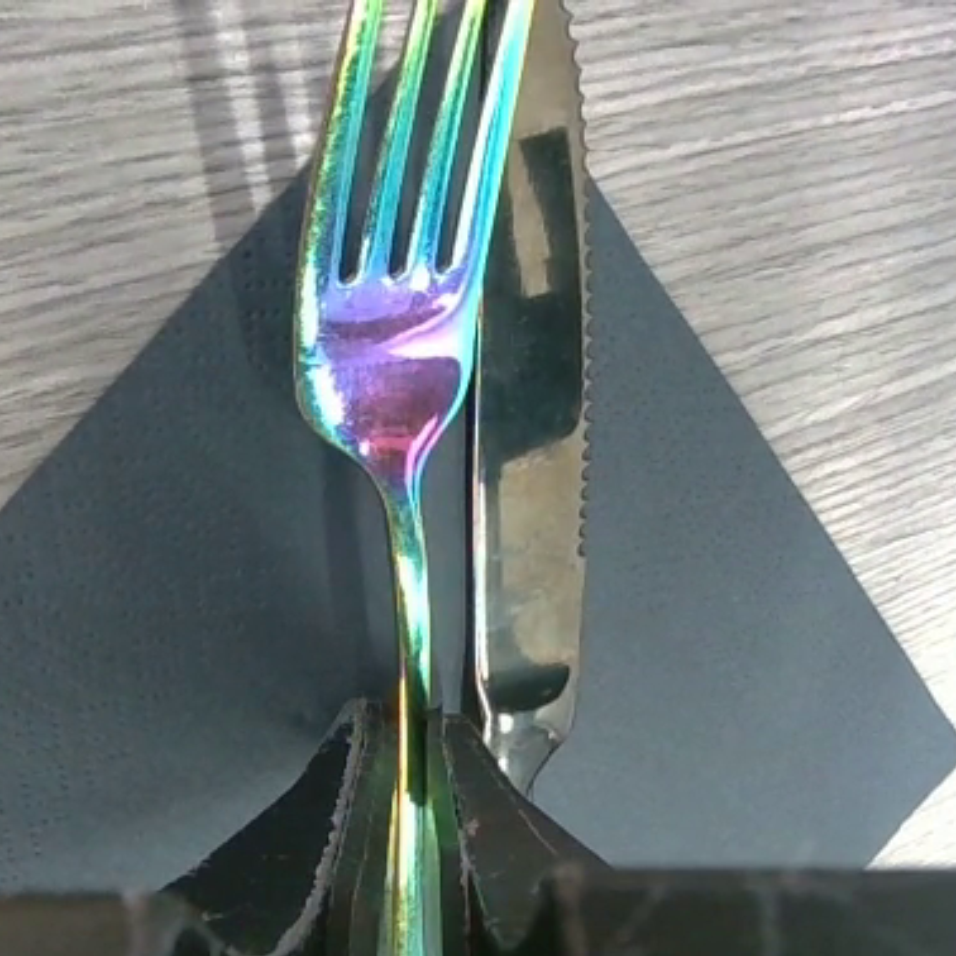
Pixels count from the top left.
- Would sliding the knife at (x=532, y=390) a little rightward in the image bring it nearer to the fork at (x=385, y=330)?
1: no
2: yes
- 1
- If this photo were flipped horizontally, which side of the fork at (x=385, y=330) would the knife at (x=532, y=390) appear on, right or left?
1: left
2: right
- 1
